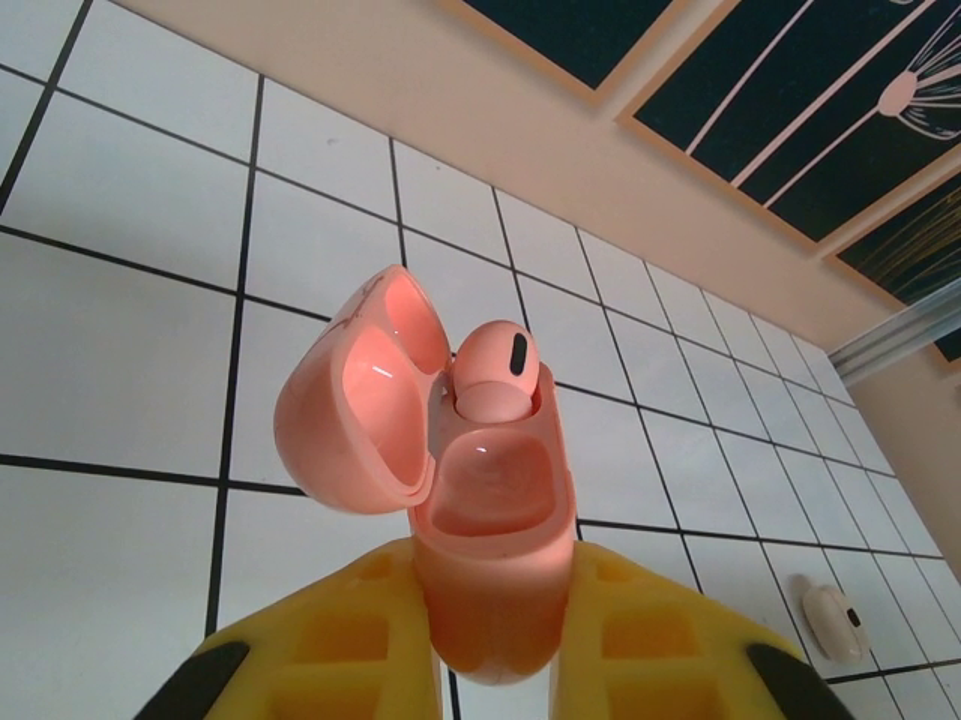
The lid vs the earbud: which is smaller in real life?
the earbud
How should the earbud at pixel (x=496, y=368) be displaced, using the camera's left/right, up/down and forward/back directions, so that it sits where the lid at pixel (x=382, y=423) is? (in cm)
1.6 centimetres to the left; 0.7 centimetres down; 1.9 centimetres back
